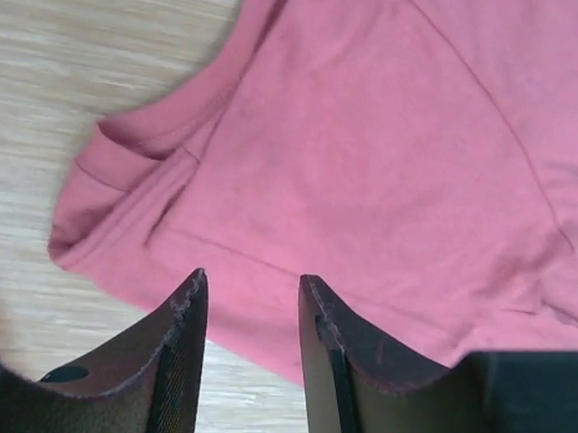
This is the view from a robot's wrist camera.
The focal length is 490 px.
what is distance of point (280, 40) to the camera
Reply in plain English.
The distance between the lens and point (280, 40) is 23.9 centimetres.

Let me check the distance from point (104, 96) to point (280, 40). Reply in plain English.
Point (280, 40) lies at a distance from point (104, 96) of about 8.9 centimetres.

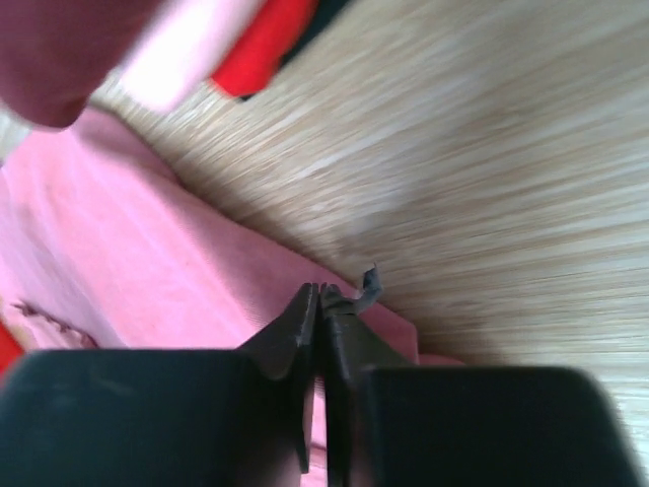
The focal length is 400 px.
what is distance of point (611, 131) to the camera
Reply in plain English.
The distance between the lens and point (611, 131) is 9.5 centimetres.

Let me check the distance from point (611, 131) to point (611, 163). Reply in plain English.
Point (611, 163) lies at a distance from point (611, 131) of about 0.8 centimetres.

